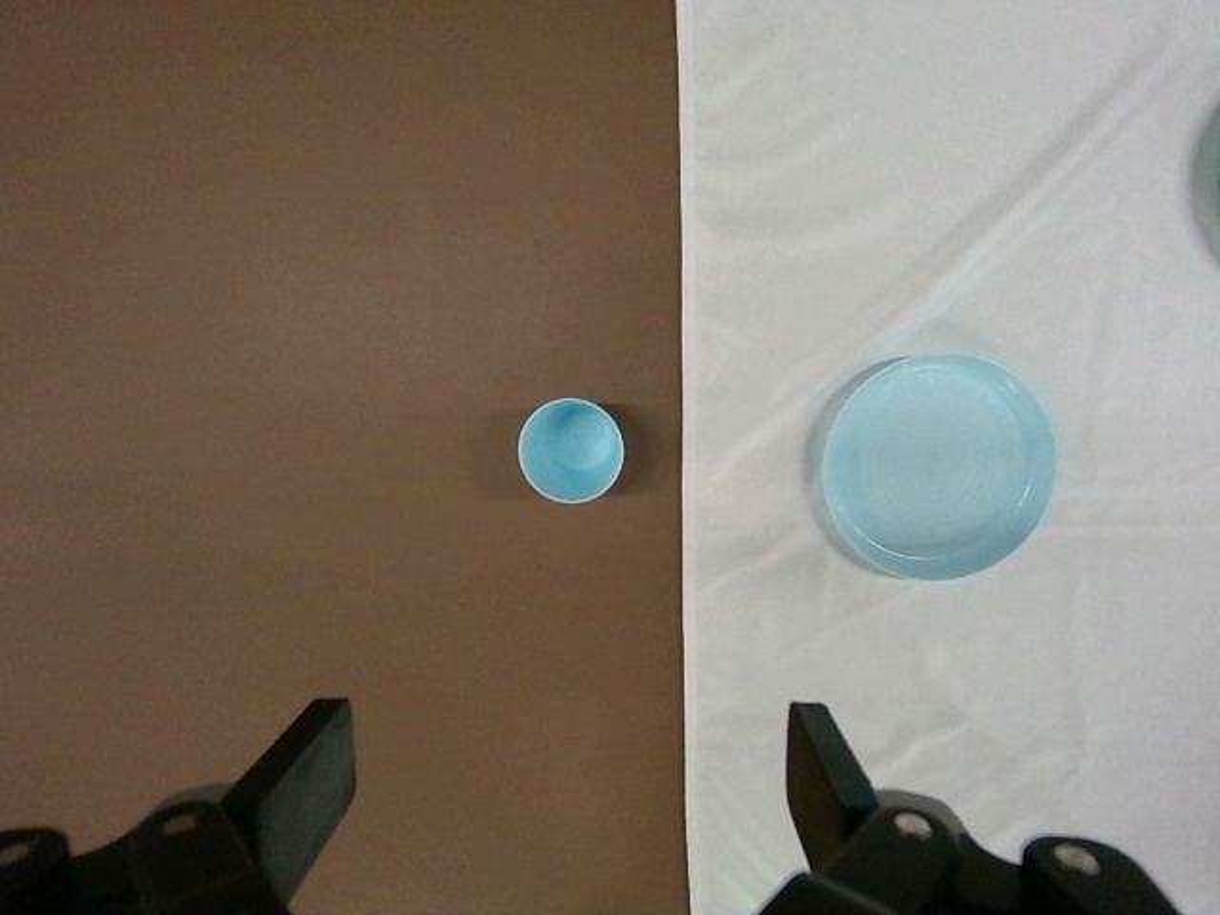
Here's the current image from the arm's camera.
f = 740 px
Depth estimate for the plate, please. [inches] Roughly 24 inches.
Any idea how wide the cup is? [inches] It measures about 3 inches.
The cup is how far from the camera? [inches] Roughly 24 inches.
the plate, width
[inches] Just about 8 inches.
